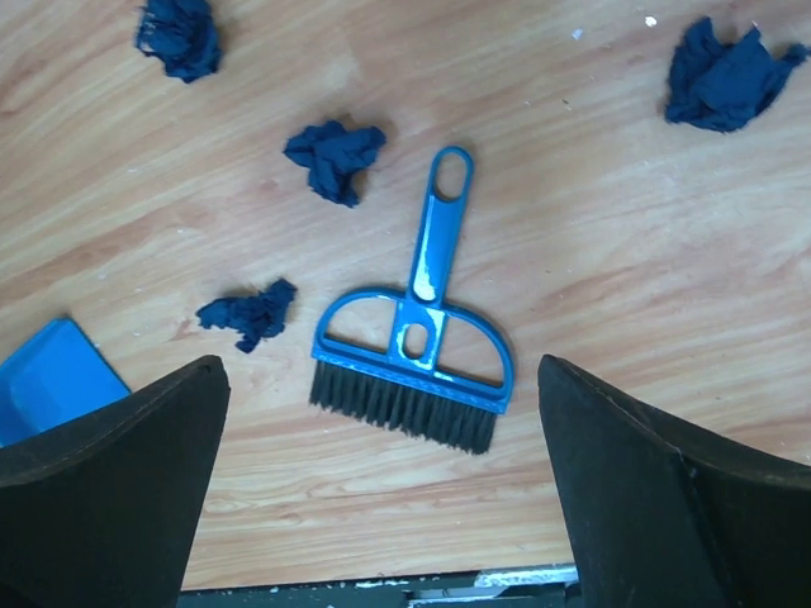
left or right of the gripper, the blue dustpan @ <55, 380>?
In this image, the blue dustpan @ <55, 380> sits on the gripper's left.
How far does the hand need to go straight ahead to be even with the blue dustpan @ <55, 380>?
Moving straight along its axis, the tool tip reaches the level of the blue dustpan @ <55, 380> after 11.5 cm.
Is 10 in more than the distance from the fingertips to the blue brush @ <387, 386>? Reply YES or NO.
YES
